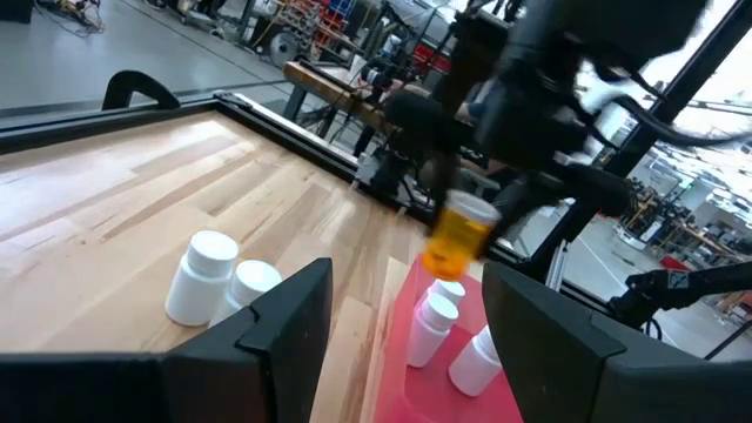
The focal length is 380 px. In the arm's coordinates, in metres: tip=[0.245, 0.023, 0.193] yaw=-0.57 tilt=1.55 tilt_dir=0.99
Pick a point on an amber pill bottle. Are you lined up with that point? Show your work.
Amber pill bottle: pixel (456, 235)
Where the gripper would land if lowered straight down: below the image
Gap right in the image ~ 0.073 m
Gap up in the image ~ 0.176 m
Image right, in the arm's axes = (cos(yaw), sin(yaw)) = (cos(-0.57), sin(-0.57)) = (0.842, -0.540)
Image up, in the arm's axes = (-sin(yaw), cos(yaw)) = (0.540, 0.842)
Move = gap right * image right + gap up * image up = 0.073 * (0.842, -0.540) + 0.176 * (0.540, 0.842) = (0.157, 0.109) m
Goal = tip + move = (0.245, 0.023) + (0.157, 0.109) = (0.402, 0.132) m
Distance to move = sqrt(0.157**2 + 0.109**2) = 0.191 m
Lined up (within 0.02 m)? 0.191 >= 0.02, so no
